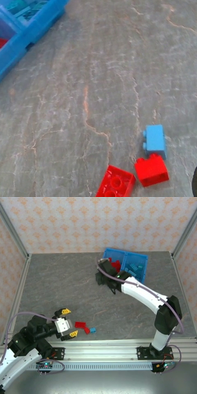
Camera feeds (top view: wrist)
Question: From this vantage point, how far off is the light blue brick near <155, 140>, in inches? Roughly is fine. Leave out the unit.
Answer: 10

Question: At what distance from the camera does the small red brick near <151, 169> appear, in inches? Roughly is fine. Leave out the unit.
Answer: 9

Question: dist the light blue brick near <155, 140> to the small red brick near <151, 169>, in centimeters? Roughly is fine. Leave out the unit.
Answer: 3

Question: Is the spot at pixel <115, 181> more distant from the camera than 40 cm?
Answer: no

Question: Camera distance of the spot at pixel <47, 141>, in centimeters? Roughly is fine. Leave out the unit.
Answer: 34

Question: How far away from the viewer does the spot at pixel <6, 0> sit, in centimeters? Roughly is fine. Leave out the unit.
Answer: 61

